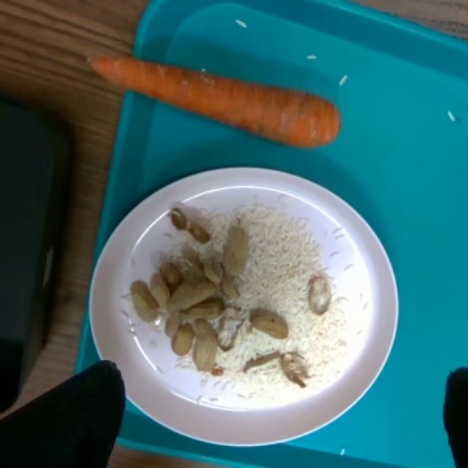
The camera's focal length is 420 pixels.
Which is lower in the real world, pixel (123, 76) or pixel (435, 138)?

Pixel (435, 138).

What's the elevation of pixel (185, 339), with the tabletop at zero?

~17 mm.

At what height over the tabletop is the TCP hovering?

~174 mm.

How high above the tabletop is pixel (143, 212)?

~16 mm.

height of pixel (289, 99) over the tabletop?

~27 mm.

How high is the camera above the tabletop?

~256 mm.

